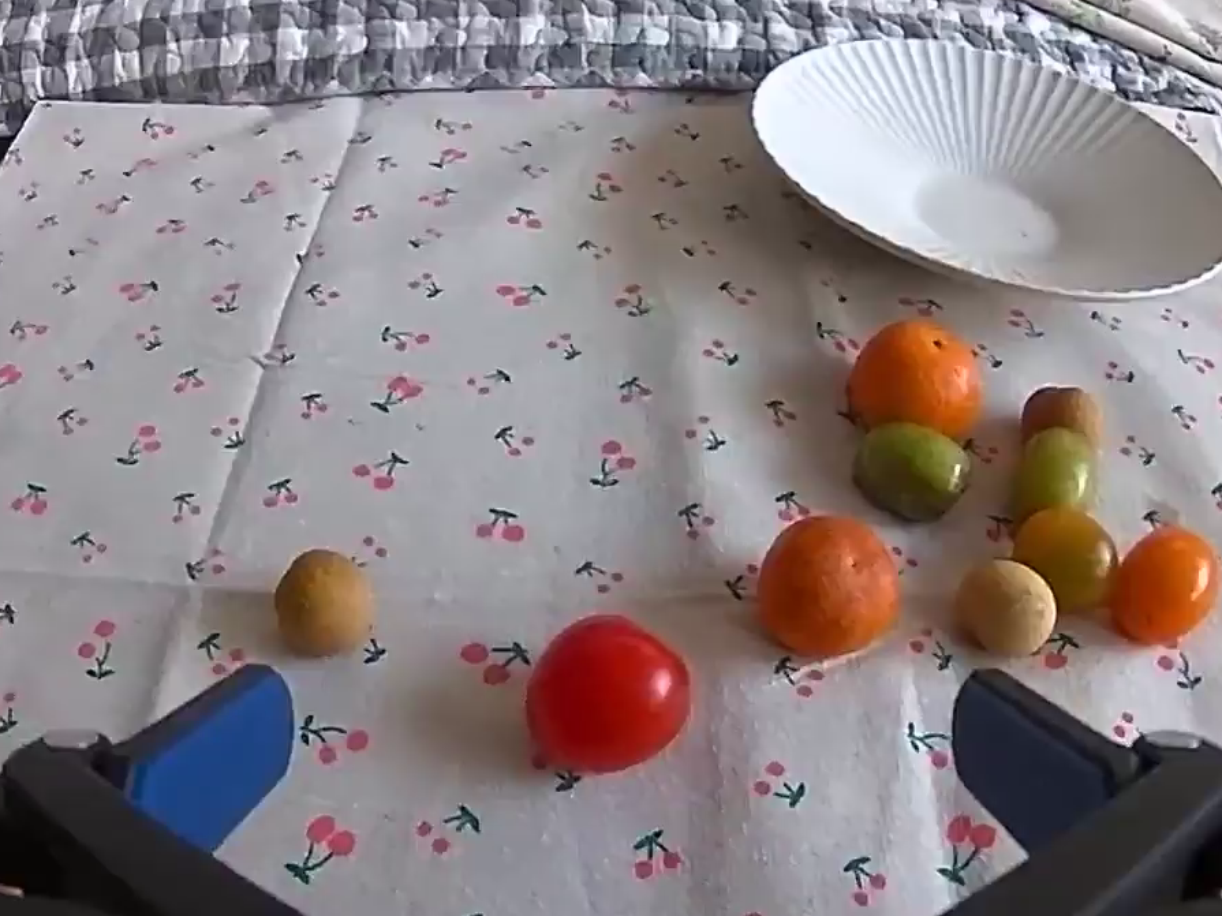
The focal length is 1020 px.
Input: To centre the white ribbed plate at <981, 163> in view, should the wrist camera pan left or right?
Output: right
Input: Which horizontal direction in the camera image points from the tangerine at <829, 589> toward the brownish-yellow fruit at <321, 601>: left or right?
Output: left
Input: Does the white ribbed plate at <981, 163> fall inside the right half of the frame?
Output: yes
Input: If every pixel's y is replaced by the image height minus y, which side of the brownish-yellow fruit at <321, 601> does the glossy red tomato at <609, 687> land on, right or left?
Output: right
